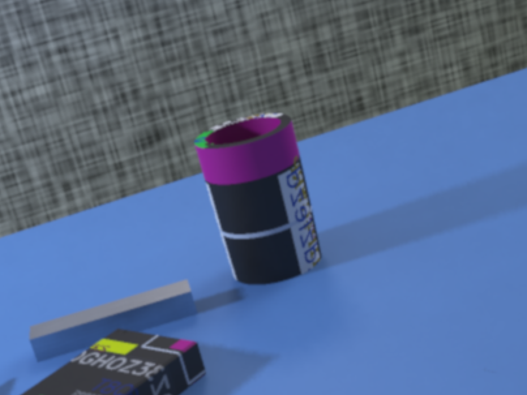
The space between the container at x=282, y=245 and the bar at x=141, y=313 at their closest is 2.2 centimetres.
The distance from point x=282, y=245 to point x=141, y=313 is 6.6 centimetres.
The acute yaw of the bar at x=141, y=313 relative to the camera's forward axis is 84 degrees.
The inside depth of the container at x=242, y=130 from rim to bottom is 6.1 centimetres.
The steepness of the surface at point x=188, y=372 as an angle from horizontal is 90 degrees.
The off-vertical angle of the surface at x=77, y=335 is 0 degrees.
